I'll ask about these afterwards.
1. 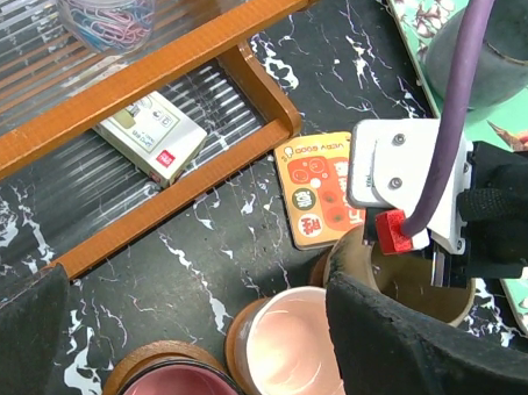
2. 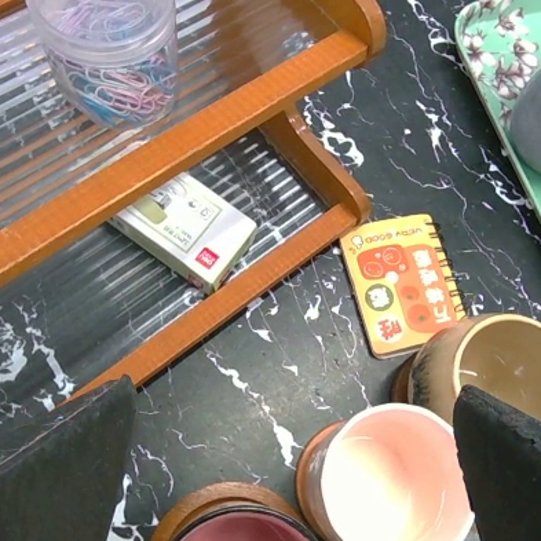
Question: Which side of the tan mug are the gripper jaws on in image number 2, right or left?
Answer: Left.

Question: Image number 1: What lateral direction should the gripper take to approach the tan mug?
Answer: Right.

